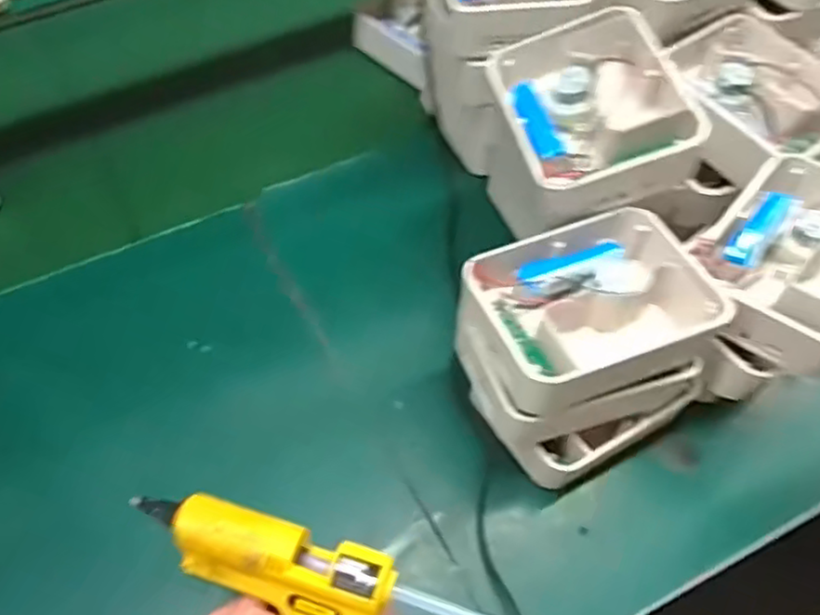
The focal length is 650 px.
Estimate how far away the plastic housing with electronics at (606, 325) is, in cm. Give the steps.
Edges: (461, 340), (693, 259)
Actual size ≈ 15.0 cm
Size in the image = √((693 − 461)² + (340 − 259)²) = 246 px
Depth = focal length × actual size / size in the image = 650 × 15.0 / 246 = 39.6 cm
